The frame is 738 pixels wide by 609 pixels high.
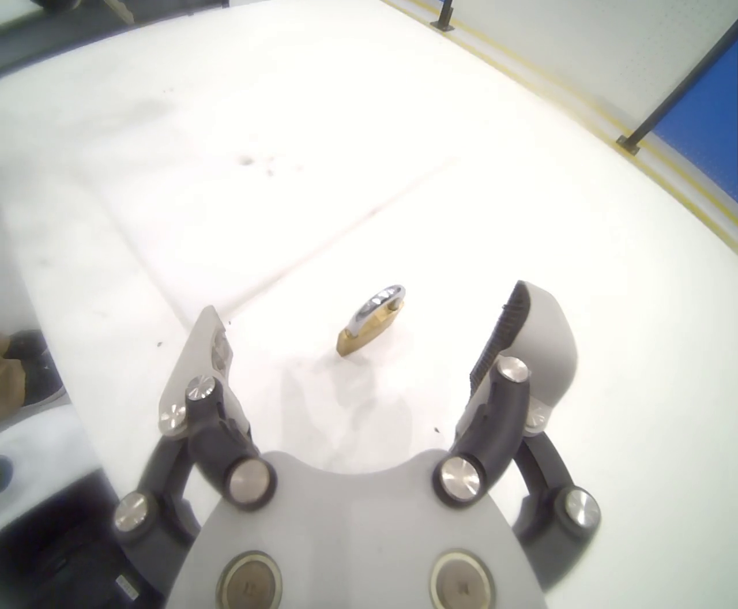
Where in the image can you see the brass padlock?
(365, 338)

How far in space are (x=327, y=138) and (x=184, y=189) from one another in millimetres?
142

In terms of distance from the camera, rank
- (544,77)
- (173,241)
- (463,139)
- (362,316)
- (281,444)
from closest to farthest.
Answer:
1. (362,316)
2. (281,444)
3. (173,241)
4. (463,139)
5. (544,77)

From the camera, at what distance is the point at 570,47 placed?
1462mm

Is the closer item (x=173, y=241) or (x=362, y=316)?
(x=362, y=316)

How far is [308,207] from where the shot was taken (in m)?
0.237

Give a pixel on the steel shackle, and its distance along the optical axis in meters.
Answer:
(381, 301), 0.139 meters

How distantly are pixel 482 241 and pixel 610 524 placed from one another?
0.221 meters

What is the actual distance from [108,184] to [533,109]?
1.611ft

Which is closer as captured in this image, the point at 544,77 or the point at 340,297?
the point at 340,297

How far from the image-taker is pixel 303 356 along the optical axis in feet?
0.603

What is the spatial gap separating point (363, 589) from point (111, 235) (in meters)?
0.266

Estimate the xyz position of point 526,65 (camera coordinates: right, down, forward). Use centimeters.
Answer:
(103.4, -143.6, 168.9)

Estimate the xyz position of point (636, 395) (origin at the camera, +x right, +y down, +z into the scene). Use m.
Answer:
(0.212, 0.083, 0.202)

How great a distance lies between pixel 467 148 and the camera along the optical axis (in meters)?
0.303

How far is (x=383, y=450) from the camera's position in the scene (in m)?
0.166

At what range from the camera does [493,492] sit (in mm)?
163

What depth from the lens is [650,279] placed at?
256 millimetres

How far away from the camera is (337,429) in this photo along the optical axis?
6.59 inches
